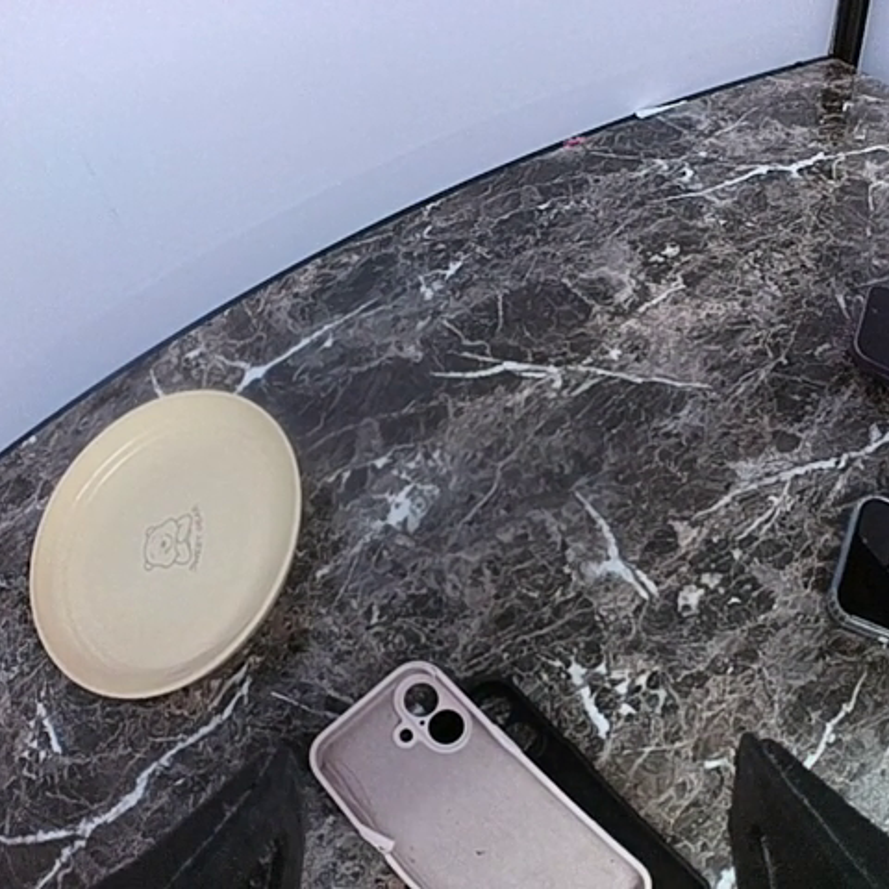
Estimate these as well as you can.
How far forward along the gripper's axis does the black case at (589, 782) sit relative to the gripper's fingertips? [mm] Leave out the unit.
107

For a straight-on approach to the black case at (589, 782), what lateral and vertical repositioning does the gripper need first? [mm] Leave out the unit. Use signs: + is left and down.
(-35, +149)

